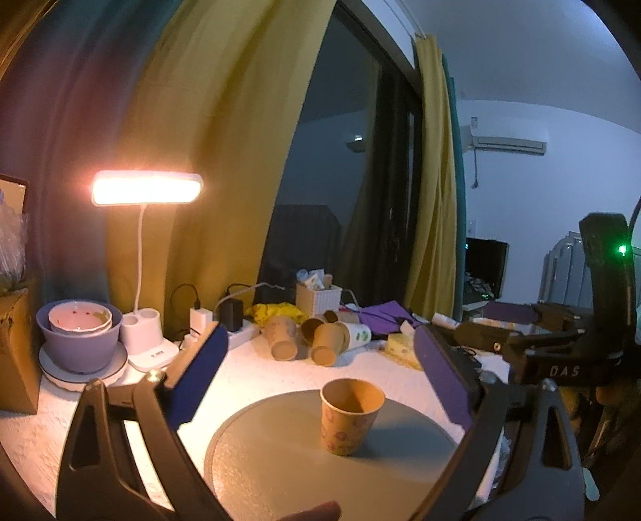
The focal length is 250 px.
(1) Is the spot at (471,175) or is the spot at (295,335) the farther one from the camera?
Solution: The spot at (471,175).
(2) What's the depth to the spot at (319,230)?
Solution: Around 41.1 in.
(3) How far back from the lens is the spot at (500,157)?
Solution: Around 68.2 in.
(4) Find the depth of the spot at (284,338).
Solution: Around 18.0 in.
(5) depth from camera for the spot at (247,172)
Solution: Around 18.6 in.
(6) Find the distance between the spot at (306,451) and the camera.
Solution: Around 8.9 in.
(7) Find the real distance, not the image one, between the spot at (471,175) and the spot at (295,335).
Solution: Around 89.5 in.
